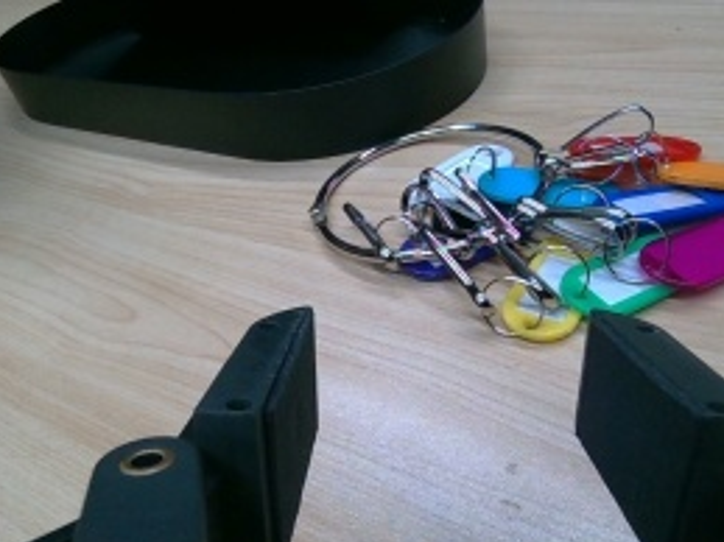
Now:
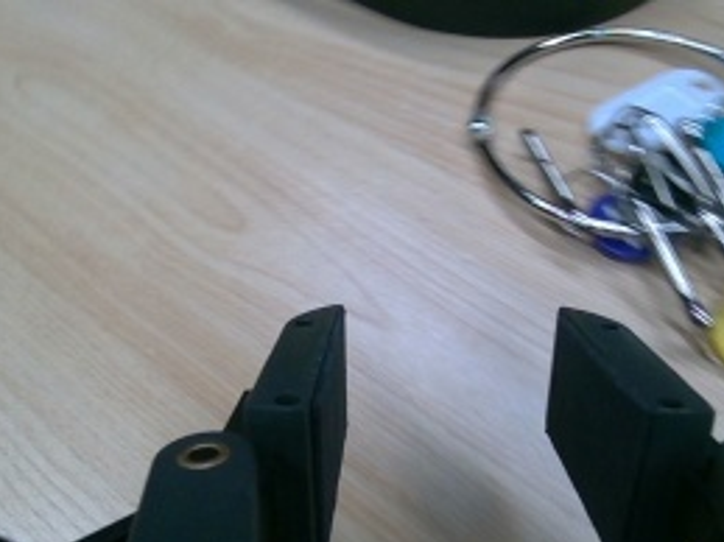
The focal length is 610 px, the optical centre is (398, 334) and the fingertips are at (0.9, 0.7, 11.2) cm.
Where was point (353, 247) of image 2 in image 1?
[220, 314]
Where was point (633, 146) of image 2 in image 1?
[425, 196]
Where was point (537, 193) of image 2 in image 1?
[361, 247]
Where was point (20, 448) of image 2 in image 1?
out of view
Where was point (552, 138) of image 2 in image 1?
[378, 210]
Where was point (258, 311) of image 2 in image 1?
[142, 373]
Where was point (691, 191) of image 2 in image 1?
[475, 218]
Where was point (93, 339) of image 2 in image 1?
[6, 417]
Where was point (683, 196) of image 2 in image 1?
[468, 223]
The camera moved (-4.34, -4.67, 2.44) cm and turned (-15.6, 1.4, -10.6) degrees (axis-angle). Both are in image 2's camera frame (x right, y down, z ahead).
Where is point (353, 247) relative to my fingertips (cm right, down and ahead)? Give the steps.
Match in image 1: (220, 314)
Lens distortion: small
Corrected for the turn = (220, 314) rotated by (15.6, -1.4, 10.6) degrees = (216, 105)
Parallax in y = 105 - 247 = -142 px
Pixels from centre = 105 - 334 = -229 px
Depth = (focal length * move down - pixels from centre * move ahead) / parallax = (610 * (-4.67) - (-229) * 2.44) / (-142) = (-2848.7 - (-558.76)) / (-142) = -2289.94 / (-142) = 16.1 cm
Right of the camera = (x - centre x) * depth / focal length = (353 - 398) * 16.1 / 610 = -1.2 cm
Down from the camera = (y - centre y) * depth / focal length = (247 - 334) * 16.1 / 610 = -2.3 cm
From the fingertips = (right, down, depth) - fingertips = (-1.2, -2.3, 16.1) - (0.9, 0.7, 11.2) = (-2.1, -3.0, 4.9) cm
Between the fingers? no
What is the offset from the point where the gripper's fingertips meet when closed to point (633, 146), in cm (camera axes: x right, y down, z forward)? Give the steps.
Match in image 1: (425, 196)
Lens distortion: small
Corrected for the turn = (425, 196) rotated by (15.6, -1.4, 10.6) degrees = (456, 13)
Parallax in x = 456 - 633 = -177 px
Pixels from centre = 456 - 398 = 58 px
Depth = (focal length * move right - pixels from centre * move ahead) / parallax = (610 * (-4.34) - 58 * 2.44) / (-177) = (-2647.4 - 141.52) / (-177) = -2788.92 / (-177) = 15.8 cm
Right of the camera = (x - centre x) * depth / focal length = (633 - 398) * 15.8 / 610 = 6.1 cm
Down from the camera = (y - centre y) * depth / focal length = (146 - 334) * 15.8 / 610 = -4.9 cm
From the fingertips = (right, down, depth) - fingertips = (6.1, -4.9, 15.8) - (0.9, 0.7, 11.2) = (5.2, -5.6, 4.6) cm
Between the fingers? no
